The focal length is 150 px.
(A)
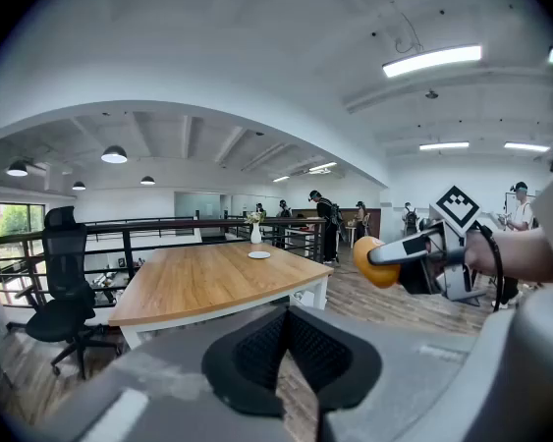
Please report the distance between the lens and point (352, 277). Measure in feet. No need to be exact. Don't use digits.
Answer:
Eight feet
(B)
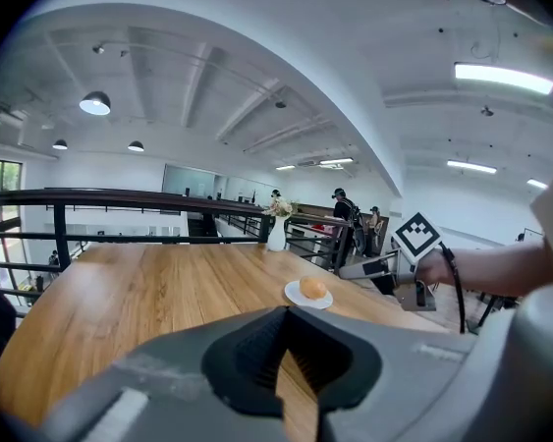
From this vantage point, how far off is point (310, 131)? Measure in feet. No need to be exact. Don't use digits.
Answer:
Eleven feet
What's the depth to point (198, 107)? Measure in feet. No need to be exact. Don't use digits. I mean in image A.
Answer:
Four feet
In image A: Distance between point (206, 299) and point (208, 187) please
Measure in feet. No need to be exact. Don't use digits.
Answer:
Twenty feet
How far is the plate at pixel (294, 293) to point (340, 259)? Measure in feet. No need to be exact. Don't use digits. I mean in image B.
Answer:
Six feet
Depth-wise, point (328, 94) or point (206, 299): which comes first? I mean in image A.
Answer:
Point (206, 299)
